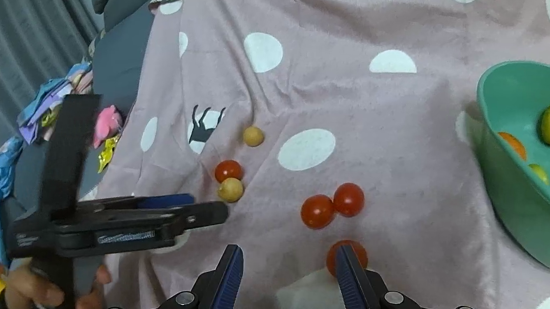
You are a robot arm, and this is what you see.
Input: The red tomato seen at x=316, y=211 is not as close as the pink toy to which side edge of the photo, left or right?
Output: left
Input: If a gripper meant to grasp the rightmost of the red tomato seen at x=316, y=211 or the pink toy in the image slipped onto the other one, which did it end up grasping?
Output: the pink toy
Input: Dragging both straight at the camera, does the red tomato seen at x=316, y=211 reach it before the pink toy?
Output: yes
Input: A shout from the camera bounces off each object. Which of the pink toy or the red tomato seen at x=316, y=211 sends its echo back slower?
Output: the pink toy
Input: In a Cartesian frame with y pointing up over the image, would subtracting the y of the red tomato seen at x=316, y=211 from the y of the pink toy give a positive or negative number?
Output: positive
